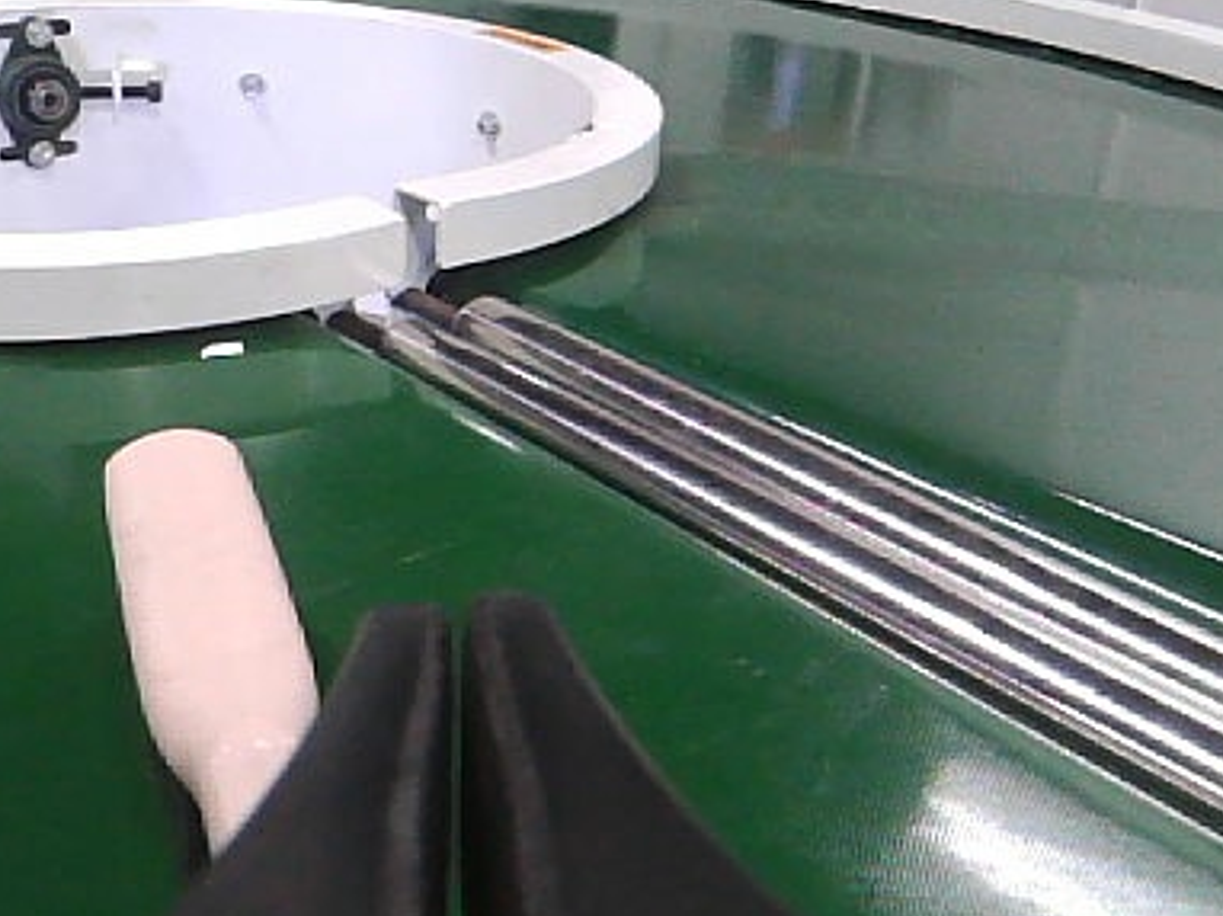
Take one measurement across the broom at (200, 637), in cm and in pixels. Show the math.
True span ≈ 3.7 cm
Edge pixels: (133, 660), (290, 608)
Span in pixels = sqrt((290 - 133)^2 + (660 - 608)^2) = 165 px
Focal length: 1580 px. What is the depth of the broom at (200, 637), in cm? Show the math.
Distance = focal length * true span / span in pixels = 1580 * 3.7 / 165 = 35.4 cm
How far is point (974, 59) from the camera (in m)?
1.285
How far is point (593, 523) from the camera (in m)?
0.524
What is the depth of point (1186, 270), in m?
0.804
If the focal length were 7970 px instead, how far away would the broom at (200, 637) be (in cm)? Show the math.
Distance = focal length * true span / span in pixels = 7970 * 3.7 / 165 = 178.7 cm
